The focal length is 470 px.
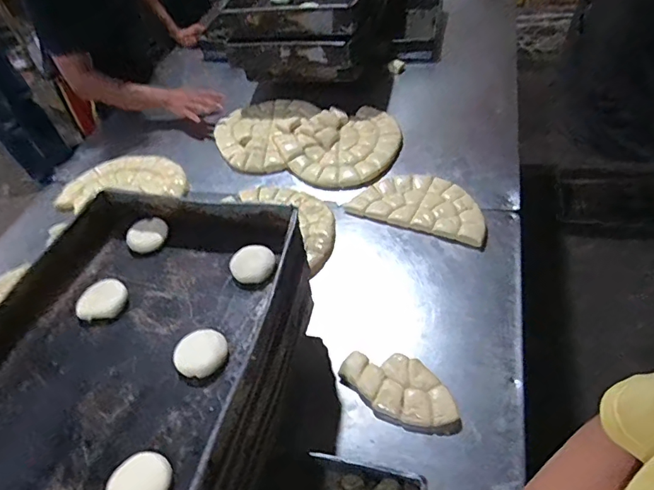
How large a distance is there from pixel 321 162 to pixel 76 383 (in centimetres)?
73.8

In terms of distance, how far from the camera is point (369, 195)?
3.503ft

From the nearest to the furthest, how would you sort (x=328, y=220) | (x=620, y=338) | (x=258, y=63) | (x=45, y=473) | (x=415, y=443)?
(x=45, y=473)
(x=415, y=443)
(x=328, y=220)
(x=258, y=63)
(x=620, y=338)

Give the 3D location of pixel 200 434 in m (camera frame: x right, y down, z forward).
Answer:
(-0.149, 0.226, 0.555)

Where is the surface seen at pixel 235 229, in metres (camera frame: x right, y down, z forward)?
(-0.144, -0.023, 0.765)

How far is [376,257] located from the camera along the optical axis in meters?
0.969

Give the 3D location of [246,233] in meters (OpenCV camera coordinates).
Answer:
(-0.124, -0.016, 0.754)

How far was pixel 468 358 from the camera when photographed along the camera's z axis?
788mm

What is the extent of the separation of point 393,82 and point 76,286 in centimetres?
104.3

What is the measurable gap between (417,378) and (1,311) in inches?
24.15

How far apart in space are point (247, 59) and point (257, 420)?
0.996 m

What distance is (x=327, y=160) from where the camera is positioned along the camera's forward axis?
1.168 metres

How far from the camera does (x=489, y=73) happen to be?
1.397 metres

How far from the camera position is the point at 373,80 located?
139.9cm

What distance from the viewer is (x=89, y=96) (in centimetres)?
137.3

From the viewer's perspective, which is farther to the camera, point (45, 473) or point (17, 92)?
point (17, 92)

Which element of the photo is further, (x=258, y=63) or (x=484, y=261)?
(x=258, y=63)

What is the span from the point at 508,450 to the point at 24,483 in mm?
635

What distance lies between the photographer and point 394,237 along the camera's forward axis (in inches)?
38.41

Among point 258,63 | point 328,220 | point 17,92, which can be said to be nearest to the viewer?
point 328,220

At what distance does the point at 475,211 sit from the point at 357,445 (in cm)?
53.3

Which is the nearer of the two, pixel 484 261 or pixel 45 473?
pixel 45 473

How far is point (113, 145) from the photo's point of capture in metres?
1.339
